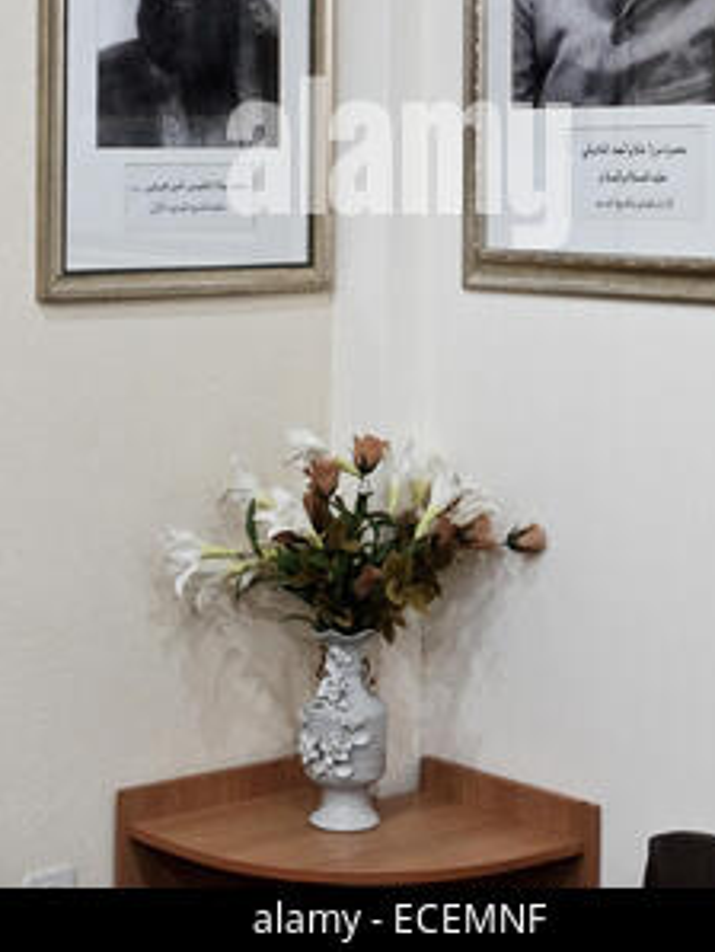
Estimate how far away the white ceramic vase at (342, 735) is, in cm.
292.0
